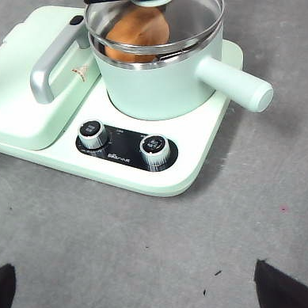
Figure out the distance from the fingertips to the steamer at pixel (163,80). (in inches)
I estimate 12.2 inches.
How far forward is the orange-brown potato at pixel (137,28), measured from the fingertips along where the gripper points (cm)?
That'd be 34.6 centimeters.
